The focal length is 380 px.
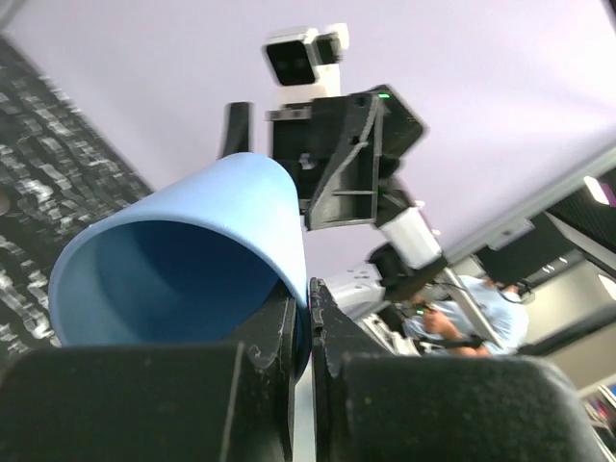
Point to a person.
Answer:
[462, 323]

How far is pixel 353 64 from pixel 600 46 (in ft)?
1.579

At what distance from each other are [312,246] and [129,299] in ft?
2.607

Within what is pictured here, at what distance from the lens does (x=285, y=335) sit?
0.285ft

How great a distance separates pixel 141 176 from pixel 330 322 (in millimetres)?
853

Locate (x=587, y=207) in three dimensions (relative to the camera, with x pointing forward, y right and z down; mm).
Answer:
(4379, 3284, -320)

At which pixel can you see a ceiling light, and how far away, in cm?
(599, 189), 404.4 cm

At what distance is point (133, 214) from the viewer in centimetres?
10.8

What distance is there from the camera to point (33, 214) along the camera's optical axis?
1.798 feet

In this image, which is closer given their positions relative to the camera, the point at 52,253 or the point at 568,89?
the point at 52,253

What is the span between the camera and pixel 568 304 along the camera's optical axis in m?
4.410

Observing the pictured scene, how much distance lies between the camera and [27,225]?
1.737 ft

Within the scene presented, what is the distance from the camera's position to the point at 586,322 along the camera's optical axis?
413.9 cm

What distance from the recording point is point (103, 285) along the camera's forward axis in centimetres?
13.8

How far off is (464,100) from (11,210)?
827mm

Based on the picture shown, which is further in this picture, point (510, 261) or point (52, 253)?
point (510, 261)

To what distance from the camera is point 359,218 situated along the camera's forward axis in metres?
0.303

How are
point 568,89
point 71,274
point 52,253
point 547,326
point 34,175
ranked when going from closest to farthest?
point 71,274 → point 52,253 → point 34,175 → point 568,89 → point 547,326

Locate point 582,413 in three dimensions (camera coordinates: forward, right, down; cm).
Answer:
(3.1, 2.3, 1.5)
